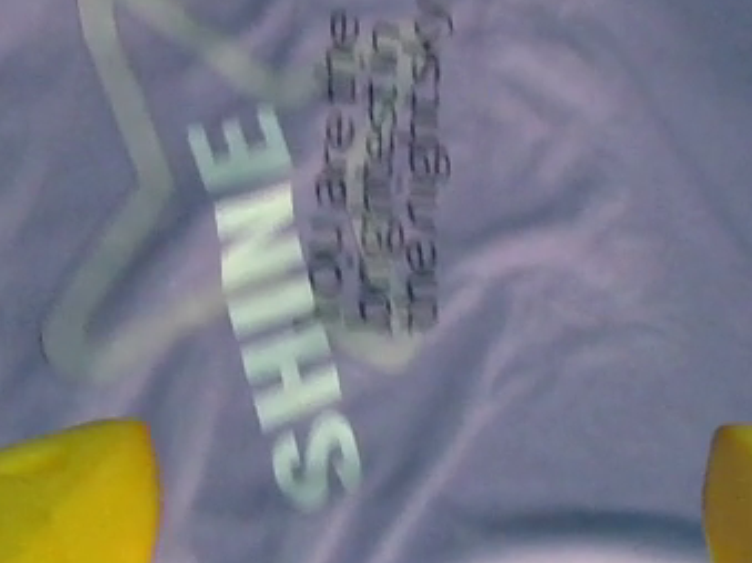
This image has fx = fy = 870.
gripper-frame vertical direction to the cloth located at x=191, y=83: down
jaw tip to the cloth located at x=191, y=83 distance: 23.0 cm
